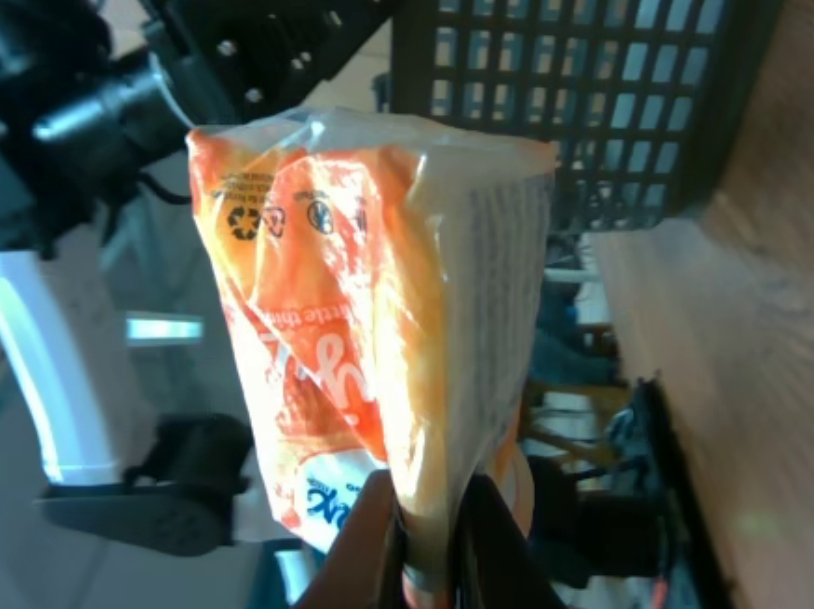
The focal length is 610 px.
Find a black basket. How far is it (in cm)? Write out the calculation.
Position in the image: (576, 49)
Edge pixels: (390, 92), (747, 92)
Apparent size = 747 - 390 = 357 px
Physical size ≈ 27.1 cm
Depth = focal length · physical size / apparent size = 610 · 27.1 / 357 = 46.3 cm
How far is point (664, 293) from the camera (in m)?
0.597
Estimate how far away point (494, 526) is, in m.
0.075
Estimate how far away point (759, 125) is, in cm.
44.4
